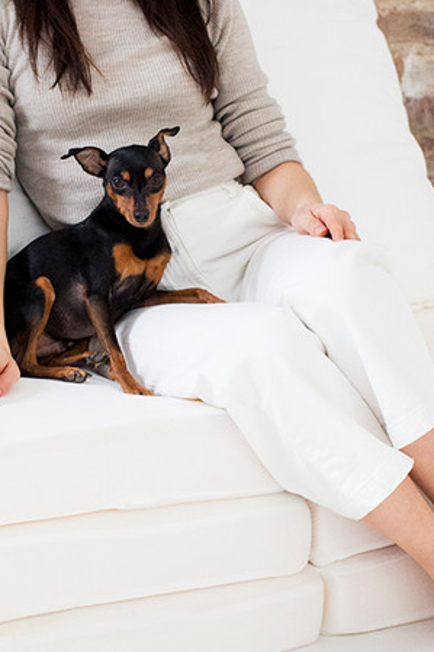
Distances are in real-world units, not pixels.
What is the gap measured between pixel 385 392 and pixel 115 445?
37cm

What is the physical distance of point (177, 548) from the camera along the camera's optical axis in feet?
5.49

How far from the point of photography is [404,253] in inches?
94.2

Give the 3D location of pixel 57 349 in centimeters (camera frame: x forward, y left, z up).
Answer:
(196, 24, -3)

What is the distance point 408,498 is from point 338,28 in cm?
115

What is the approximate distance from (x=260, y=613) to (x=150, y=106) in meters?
0.82

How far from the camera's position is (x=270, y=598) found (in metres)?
1.78

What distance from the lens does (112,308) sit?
1.91 m

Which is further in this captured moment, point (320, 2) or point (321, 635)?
point (320, 2)

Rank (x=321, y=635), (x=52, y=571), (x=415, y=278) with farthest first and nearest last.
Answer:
(x=415, y=278) → (x=321, y=635) → (x=52, y=571)

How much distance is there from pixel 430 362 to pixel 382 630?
0.40 metres

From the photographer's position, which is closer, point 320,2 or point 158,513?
point 158,513

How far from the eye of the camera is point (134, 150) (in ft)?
6.24

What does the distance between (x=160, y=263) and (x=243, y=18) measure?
56 cm

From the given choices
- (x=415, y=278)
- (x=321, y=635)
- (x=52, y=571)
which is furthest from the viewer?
(x=415, y=278)

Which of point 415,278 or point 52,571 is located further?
point 415,278

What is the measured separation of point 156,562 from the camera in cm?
166

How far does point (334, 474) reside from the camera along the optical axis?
169 cm

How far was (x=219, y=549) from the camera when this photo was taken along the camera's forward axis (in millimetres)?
1709

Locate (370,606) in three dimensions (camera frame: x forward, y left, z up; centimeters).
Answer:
(186, -21, -39)

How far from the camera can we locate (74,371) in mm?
1914

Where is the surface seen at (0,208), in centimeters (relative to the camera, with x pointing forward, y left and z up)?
(197, 33, 18)

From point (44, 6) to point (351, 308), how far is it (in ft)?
2.38
